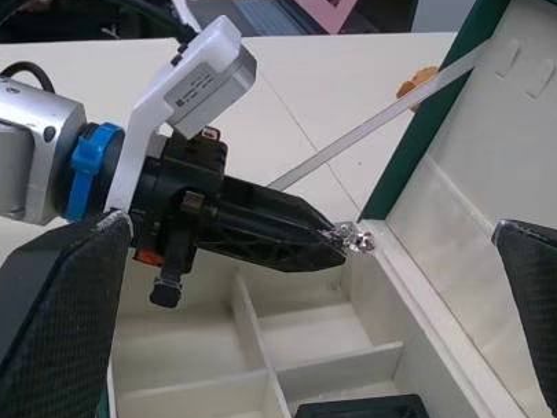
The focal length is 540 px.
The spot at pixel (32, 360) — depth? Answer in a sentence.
Seen from the camera, the spot at pixel (32, 360) lies at a depth of 62 mm.
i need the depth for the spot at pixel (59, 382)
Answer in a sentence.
The photo places the spot at pixel (59, 382) at a depth of 70 mm.
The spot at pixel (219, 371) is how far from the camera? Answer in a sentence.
The spot at pixel (219, 371) sits 322 mm from the camera.
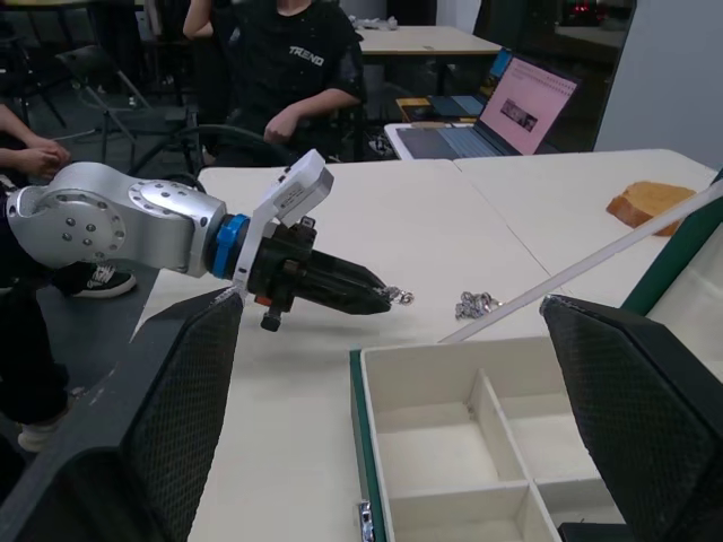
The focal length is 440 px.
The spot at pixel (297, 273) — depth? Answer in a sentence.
Seen from the camera, the spot at pixel (297, 273) lies at a depth of 311 mm.
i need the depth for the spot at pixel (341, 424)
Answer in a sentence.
The photo places the spot at pixel (341, 424) at a depth of 305 mm.
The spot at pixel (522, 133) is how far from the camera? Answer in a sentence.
The spot at pixel (522, 133) sits 1072 mm from the camera.
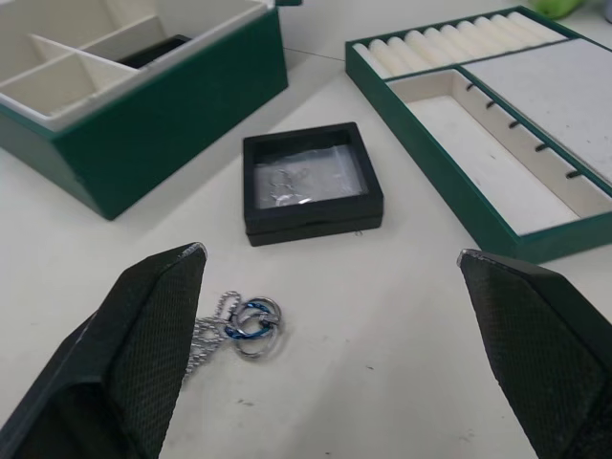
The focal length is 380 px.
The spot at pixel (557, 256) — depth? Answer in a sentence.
Seen from the camera, the spot at pixel (557, 256) lies at a depth of 166 mm.
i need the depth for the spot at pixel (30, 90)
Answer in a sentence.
The photo places the spot at pixel (30, 90) at a depth of 270 mm.
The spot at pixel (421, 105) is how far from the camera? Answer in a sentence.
The spot at pixel (421, 105) sits 257 mm from the camera.
